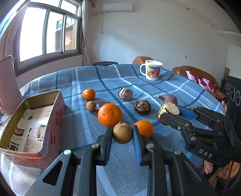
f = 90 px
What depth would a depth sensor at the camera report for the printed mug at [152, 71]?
I'd say 17.3 in.
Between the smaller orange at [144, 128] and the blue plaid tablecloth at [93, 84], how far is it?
That's roughly 11.5 in.
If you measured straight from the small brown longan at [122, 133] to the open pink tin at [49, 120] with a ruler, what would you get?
Approximately 4.8 in.
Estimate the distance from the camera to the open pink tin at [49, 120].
That's 4.7 in.
